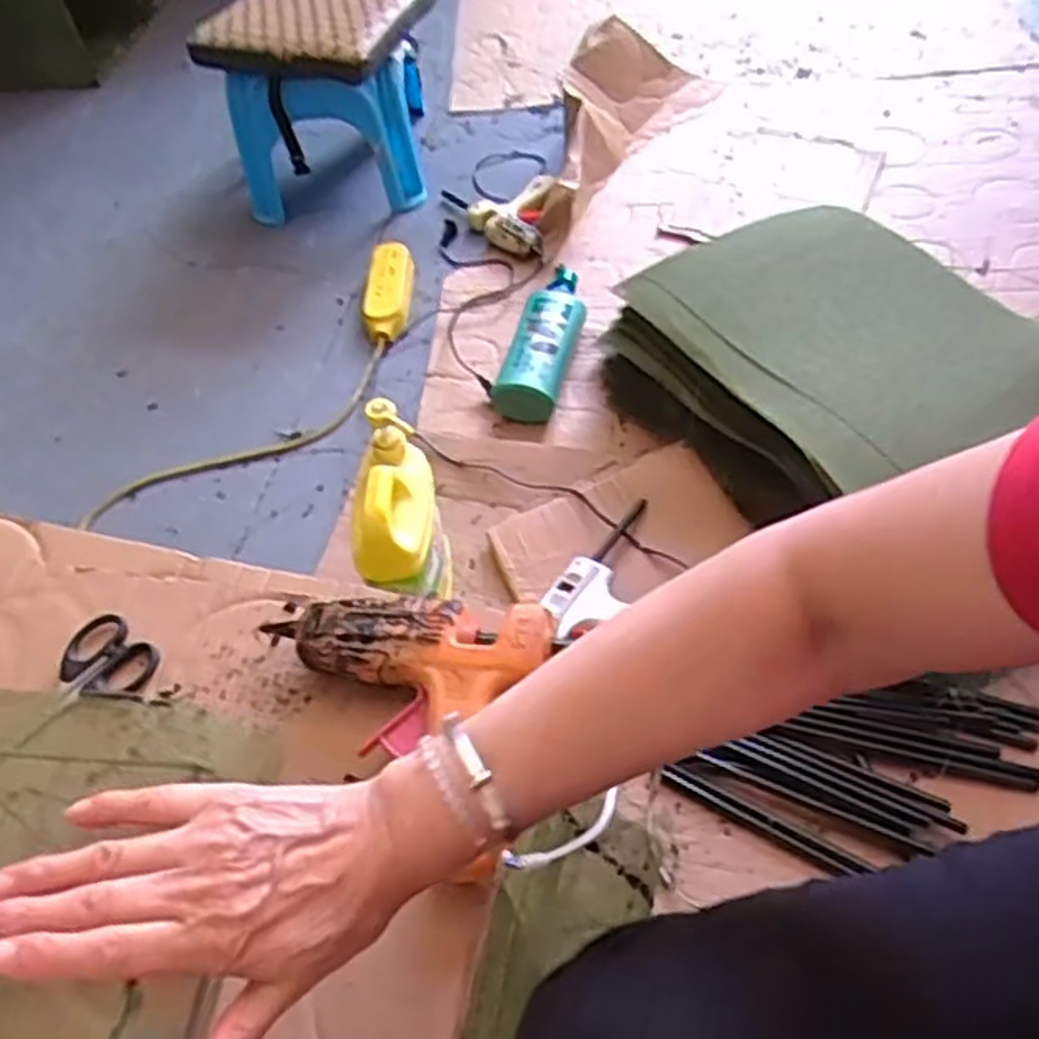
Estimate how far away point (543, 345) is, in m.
1.214
